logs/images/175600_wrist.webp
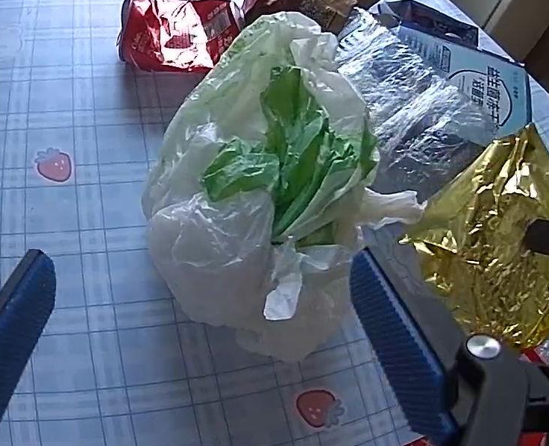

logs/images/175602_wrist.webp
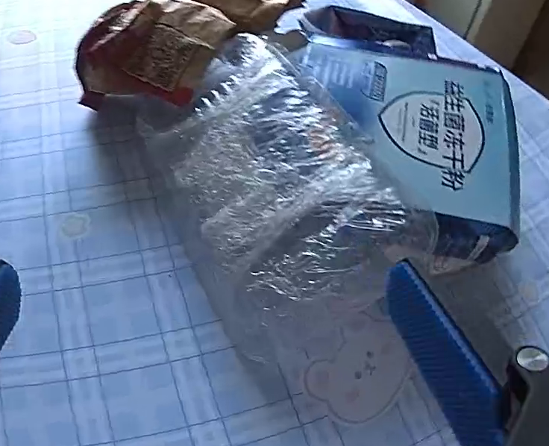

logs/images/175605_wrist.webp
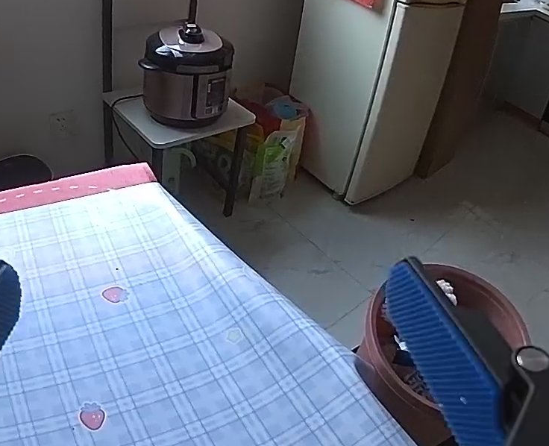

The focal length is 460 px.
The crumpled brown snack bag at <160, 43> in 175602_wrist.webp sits 0.255 m from the camera.
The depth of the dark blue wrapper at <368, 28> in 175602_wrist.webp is 0.330 m.
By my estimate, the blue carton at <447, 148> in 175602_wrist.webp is 0.240 m from the camera.
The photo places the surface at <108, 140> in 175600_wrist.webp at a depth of 0.312 m.
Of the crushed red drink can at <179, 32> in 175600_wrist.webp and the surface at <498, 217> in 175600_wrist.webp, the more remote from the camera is the crushed red drink can at <179, 32> in 175600_wrist.webp.
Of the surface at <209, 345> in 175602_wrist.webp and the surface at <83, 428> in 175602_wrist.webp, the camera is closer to the surface at <83, 428> in 175602_wrist.webp.
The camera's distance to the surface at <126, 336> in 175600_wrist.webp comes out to 0.255 m.
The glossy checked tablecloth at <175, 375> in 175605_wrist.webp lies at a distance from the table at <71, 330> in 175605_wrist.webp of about 0.126 m.
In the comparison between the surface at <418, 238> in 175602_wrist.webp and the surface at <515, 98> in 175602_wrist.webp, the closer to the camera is the surface at <418, 238> in 175602_wrist.webp.
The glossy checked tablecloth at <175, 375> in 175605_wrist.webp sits 0.457 m from the camera.
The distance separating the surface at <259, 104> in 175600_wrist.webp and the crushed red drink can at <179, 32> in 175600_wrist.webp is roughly 0.149 m.
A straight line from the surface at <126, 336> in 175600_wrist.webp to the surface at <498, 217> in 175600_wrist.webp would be 0.230 m long.
